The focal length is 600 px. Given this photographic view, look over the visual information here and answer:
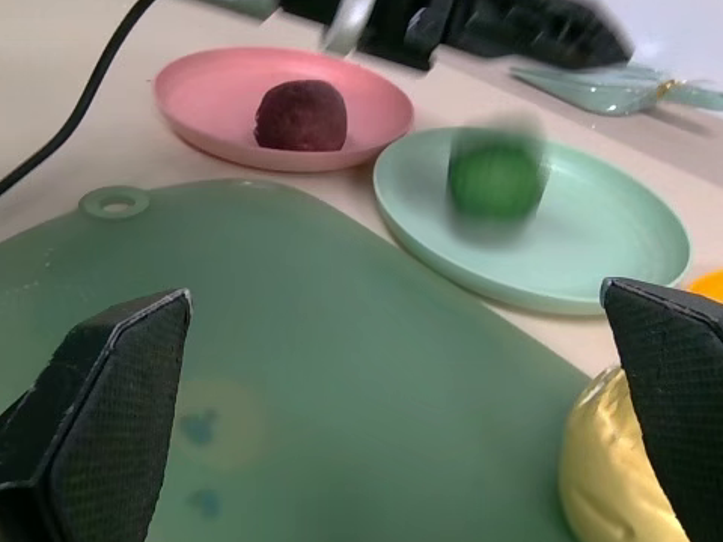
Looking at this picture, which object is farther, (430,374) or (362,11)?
(430,374)

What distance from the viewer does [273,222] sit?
343mm

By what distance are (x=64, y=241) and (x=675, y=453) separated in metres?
0.294

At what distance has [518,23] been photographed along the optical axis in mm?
235

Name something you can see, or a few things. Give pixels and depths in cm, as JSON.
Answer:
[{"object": "mint green plate", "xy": [615, 235], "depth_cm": 37.9}, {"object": "pale pink plate", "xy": [207, 82], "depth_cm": 46.9}]

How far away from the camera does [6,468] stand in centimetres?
5.5

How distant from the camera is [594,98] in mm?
583

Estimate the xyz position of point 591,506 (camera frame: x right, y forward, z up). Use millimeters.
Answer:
(70, 185, -72)

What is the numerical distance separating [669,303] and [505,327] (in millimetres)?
220

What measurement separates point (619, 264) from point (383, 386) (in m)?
0.181

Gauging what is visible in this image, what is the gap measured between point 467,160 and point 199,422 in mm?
226

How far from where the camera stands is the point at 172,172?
37.0 cm

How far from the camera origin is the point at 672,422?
83mm

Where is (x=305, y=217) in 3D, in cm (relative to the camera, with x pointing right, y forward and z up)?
(-3.3, 35.0, 3.1)

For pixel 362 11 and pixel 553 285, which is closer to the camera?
pixel 362 11

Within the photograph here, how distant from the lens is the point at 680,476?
0.081 metres

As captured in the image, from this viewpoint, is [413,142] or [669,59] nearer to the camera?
[413,142]

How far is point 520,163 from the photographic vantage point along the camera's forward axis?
0.357 meters
